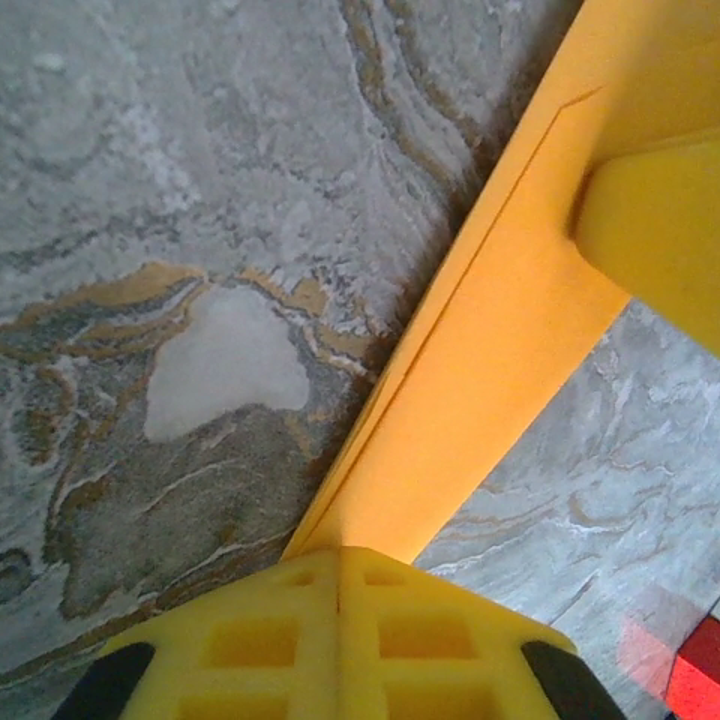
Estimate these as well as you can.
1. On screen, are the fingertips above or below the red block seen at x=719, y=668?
above
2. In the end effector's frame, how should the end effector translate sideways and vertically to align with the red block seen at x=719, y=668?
right: 19.3 centimetres / down: 19.0 centimetres
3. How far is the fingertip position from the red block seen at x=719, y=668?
29.9 centimetres
